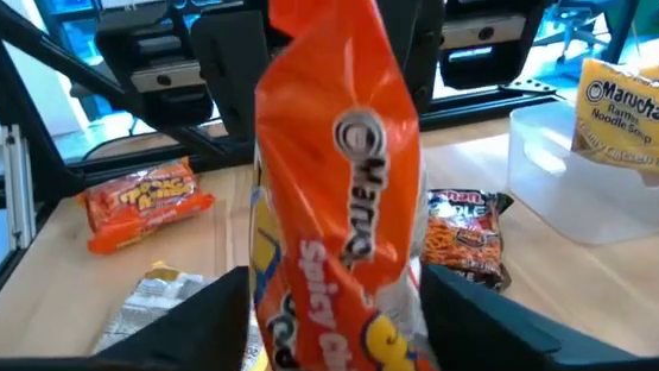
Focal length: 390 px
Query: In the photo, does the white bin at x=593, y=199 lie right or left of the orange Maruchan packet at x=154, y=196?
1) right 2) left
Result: 1)
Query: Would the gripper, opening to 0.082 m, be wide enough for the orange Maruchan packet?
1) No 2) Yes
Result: 1)
